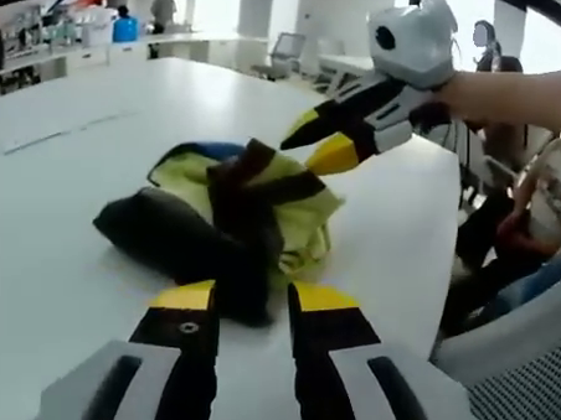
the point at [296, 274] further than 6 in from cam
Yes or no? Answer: yes
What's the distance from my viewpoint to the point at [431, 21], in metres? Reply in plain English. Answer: The point at [431, 21] sits 0.147 m from the camera.
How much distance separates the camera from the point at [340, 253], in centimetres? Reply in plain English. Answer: The z-distance from the camera to the point at [340, 253] is 24.2 cm.
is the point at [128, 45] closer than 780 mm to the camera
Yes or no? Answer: no
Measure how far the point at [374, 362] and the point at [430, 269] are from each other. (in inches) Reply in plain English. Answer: The distance of the point at [374, 362] from the point at [430, 269] is about 8.5 in.
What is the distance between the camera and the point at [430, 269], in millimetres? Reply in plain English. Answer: From the viewpoint of this photo, the point at [430, 269] is 237 mm away.
